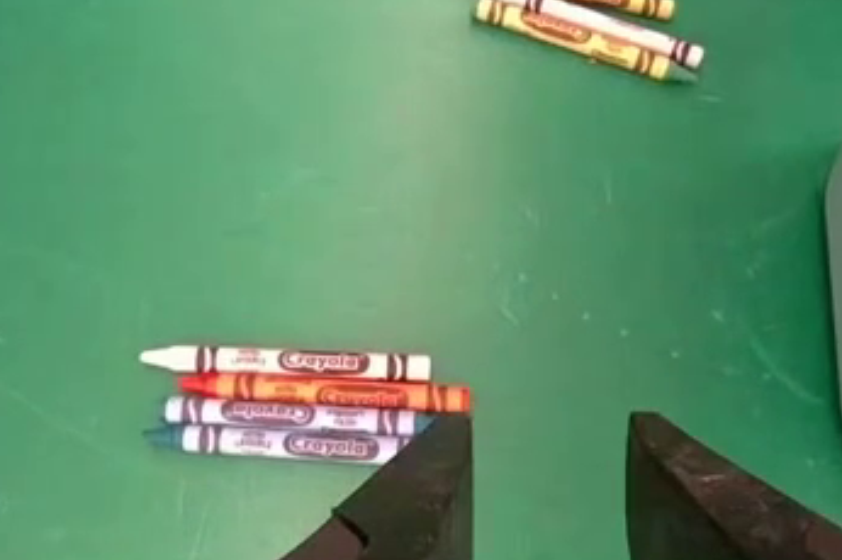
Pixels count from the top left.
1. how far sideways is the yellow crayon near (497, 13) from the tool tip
Left: 0.8 centimeters.
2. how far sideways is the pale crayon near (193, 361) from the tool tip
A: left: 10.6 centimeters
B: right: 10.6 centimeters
A: left: 10.6 centimeters
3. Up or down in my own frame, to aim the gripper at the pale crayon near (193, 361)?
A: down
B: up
A: down
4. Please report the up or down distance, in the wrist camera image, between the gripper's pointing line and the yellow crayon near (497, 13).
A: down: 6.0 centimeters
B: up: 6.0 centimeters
B: up: 6.0 centimeters
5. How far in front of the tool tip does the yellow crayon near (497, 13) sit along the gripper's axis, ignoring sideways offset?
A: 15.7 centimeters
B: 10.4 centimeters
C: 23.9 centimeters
C: 23.9 centimeters
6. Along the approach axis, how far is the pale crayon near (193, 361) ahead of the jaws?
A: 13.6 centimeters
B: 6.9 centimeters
A: 13.6 centimeters
